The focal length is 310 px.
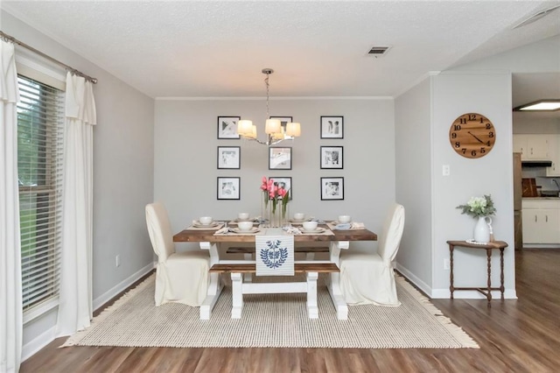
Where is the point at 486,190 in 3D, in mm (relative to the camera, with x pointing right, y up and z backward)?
(2203, -42, -3312)

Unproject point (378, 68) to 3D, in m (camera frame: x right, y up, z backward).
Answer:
(1.05, 1.26, -3.31)

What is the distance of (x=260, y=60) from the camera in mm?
3037

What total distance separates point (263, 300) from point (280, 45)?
7.97 ft

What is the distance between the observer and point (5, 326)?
1.90 meters

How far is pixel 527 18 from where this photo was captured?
2385 millimetres

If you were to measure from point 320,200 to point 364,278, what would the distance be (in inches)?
63.8

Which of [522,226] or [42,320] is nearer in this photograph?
[42,320]

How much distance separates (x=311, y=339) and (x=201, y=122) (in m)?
3.28

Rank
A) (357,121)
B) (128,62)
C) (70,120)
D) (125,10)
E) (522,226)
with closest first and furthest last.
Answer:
(125,10) < (70,120) < (128,62) < (357,121) < (522,226)

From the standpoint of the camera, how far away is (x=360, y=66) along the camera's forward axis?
3217 mm

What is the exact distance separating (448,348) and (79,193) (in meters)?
3.13

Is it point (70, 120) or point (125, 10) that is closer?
point (125, 10)

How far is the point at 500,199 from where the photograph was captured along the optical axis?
3.30 metres

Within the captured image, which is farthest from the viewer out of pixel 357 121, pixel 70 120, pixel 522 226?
pixel 522 226

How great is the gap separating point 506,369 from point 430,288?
132cm

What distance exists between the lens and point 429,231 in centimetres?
342

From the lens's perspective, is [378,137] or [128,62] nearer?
[128,62]

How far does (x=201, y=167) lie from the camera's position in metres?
4.50

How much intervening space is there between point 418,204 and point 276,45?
7.95 ft

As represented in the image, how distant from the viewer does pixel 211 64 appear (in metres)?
3.13

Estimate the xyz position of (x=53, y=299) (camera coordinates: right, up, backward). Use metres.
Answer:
(-1.81, -0.91, -2.48)

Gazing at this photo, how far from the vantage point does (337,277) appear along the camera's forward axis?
10.0ft
